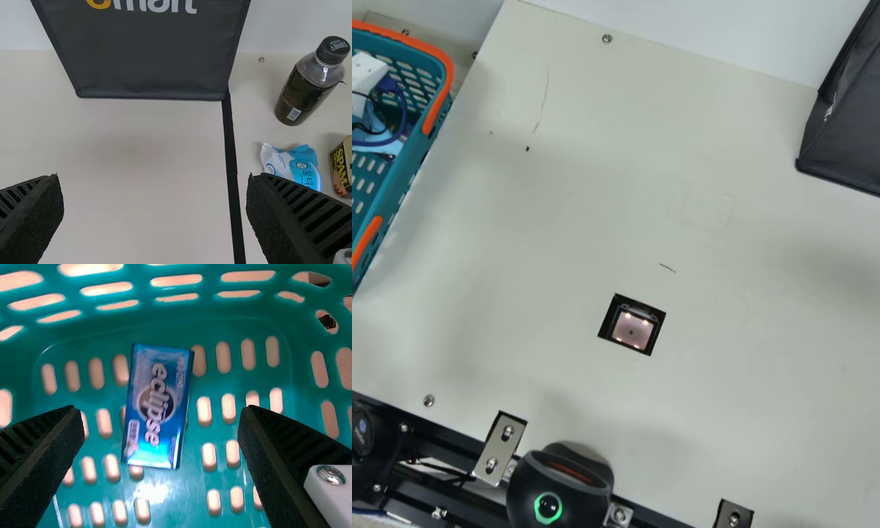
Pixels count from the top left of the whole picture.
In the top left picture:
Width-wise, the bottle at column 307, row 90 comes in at 7.5cm.
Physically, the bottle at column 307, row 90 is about 17.0cm in length.
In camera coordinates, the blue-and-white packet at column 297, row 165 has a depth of 42.8cm.
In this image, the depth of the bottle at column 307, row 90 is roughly 43.9cm.
